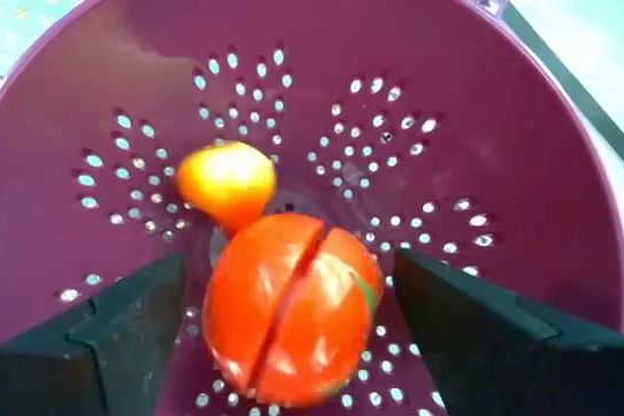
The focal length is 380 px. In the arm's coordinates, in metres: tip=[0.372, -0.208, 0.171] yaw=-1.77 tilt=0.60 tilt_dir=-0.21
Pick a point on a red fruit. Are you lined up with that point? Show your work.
Red fruit: at (289, 306)
Going straight down, the gripper lands at: (300, 270)
Gap right in the picture ≈ -0.004 m
Gap up in the picture ≈ -0.010 m
Picture right, in the arm's axes = (cos(yaw), sin(yaw)) = (cos(-1.77), sin(-1.77)) = (-0.198, -0.980)
Picture up, in the arm's axes = (-sin(yaw), cos(yaw)) = (0.980, -0.198)
Move = gap right × picture right + gap up × picture up = -0.004 × (-0.198, -0.980) + (-0.010) × (0.980, -0.198) = (-0.009, 0.006) m
New position = tip + move = (0.372, -0.208) + (-0.009, 0.006) = (0.363, -0.202) m
Length of the move = √((-0.009)² + 0.006²) = 0.011 m
Lined up (within 0.02 m)? 0.011 < 0.02, so yes
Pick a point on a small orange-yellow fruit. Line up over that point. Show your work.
Small orange-yellow fruit: at (228, 183)
Going straight down, the gripper lands at: (300, 270)
Gap right in the picture ≈ -0.022 m
Gap up in the picture ≈ 0.028 m
Picture right, in the arm's axes = (cos(yaw), sin(yaw)) = (cos(-1.77), sin(-1.77)) = (-0.198, -0.980)
Picture up, in the arm's axes = (-sin(yaw), cos(yaw)) = (0.980, -0.198)
Move = gap right × picture right + gap up × picture up = -0.022 × (-0.198, -0.980) + 0.028 × (0.980, -0.198) = (0.032, 0.016) m
New position = tip + move = (0.372, -0.208) + (0.032, 0.016) = (0.404, -0.192) m
Length of the move = √(0.032² + 0.016²) = 0.036 m
Lined up before moving (within 0.02 m)? 0.036 ≥ 0.02, so no
